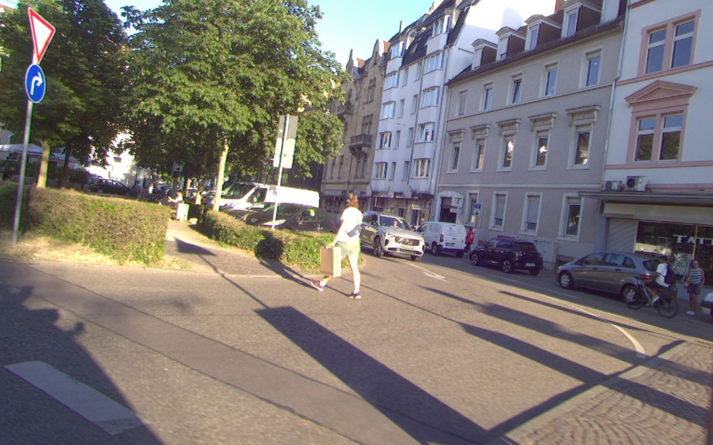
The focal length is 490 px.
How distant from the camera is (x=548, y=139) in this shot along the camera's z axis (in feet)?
83.9

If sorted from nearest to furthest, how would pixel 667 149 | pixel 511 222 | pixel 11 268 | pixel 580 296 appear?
pixel 11 268
pixel 580 296
pixel 667 149
pixel 511 222

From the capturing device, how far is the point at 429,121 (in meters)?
37.5

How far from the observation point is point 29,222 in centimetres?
1026

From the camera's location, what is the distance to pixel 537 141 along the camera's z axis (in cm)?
2682

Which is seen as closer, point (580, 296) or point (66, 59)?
point (580, 296)

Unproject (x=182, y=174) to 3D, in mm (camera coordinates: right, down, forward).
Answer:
(-12408, -3359, 36366)

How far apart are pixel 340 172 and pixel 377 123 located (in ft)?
35.0

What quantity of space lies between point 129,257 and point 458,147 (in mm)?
28797

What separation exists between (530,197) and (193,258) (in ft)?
69.8

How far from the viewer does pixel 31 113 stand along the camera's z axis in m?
19.8

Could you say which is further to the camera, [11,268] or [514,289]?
[514,289]

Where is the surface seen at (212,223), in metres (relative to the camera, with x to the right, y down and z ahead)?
(-4.17, 0.02, 14.78)

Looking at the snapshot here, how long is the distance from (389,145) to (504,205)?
21.0 meters

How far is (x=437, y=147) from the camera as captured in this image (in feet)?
120

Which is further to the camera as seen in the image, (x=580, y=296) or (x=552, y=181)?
(x=552, y=181)

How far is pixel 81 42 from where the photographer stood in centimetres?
2112

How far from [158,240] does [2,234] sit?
10.6ft

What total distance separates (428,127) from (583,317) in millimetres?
30914

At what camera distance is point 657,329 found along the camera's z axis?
1035 centimetres

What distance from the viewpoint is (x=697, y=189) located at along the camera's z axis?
58.6 ft

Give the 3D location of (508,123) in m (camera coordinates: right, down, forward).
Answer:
(9.19, -5.78, 28.73)

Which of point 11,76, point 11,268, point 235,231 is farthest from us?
point 11,76
